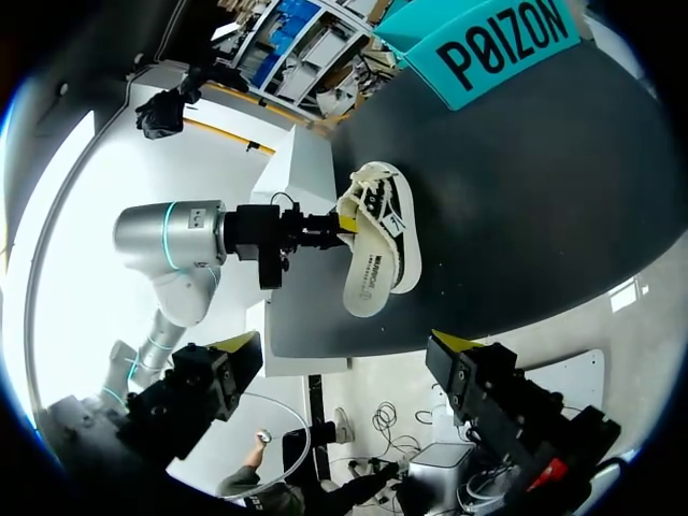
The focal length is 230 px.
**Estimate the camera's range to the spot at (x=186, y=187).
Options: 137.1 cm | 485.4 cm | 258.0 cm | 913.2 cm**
137.1 cm

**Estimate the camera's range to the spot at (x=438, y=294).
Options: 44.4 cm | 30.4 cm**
30.4 cm

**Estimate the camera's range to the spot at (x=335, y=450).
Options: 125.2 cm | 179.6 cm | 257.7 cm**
125.2 cm

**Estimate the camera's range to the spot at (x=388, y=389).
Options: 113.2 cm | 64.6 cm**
113.2 cm

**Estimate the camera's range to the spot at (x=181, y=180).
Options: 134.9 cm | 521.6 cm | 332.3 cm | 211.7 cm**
134.9 cm

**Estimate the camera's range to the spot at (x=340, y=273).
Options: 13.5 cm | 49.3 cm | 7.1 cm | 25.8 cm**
49.3 cm

